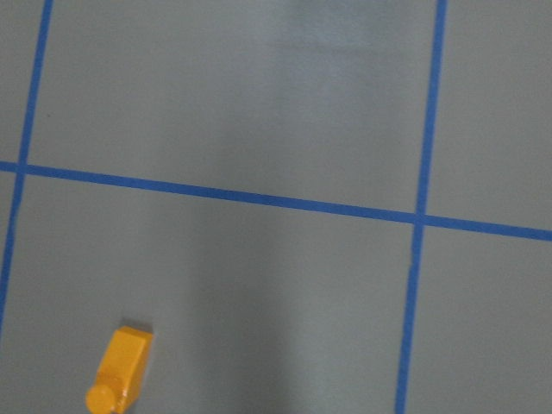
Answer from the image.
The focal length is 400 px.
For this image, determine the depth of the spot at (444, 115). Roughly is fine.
39 cm.
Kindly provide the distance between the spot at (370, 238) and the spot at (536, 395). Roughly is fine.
21 cm.
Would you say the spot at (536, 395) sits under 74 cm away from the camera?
Yes.
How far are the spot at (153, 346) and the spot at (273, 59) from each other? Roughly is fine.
31 cm.
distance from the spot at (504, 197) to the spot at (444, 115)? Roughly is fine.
10 cm.
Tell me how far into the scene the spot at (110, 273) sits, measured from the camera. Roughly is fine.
40 cm.
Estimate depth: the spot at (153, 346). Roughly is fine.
39 cm.
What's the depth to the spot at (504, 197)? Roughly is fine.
38 cm.
